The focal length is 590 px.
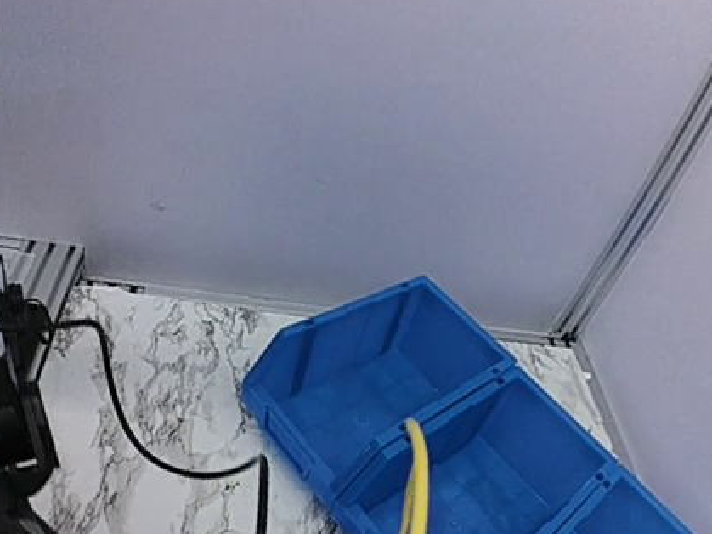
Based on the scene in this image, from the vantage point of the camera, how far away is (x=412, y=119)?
66.3 cm

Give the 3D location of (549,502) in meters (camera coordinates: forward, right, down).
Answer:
(0.591, 0.214, 0.261)

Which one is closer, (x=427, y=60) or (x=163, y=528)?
(x=163, y=528)

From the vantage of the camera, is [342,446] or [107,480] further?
[342,446]

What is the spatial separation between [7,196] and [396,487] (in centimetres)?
59.8

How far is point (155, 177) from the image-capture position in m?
0.684

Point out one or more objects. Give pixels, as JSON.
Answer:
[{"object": "yellow cable", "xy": [418, 517]}]

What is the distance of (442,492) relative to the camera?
58.3cm

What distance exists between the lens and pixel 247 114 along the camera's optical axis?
64.4cm

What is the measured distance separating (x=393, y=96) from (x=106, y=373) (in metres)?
0.441

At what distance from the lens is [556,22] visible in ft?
1.941

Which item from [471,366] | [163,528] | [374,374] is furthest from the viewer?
[374,374]

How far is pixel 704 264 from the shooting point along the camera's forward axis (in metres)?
0.631

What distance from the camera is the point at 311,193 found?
0.717 metres

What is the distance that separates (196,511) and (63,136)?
45.1 centimetres

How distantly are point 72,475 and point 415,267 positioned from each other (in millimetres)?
512

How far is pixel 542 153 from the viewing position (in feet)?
2.306

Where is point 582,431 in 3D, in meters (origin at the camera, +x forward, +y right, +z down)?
(0.549, 0.229, 0.166)
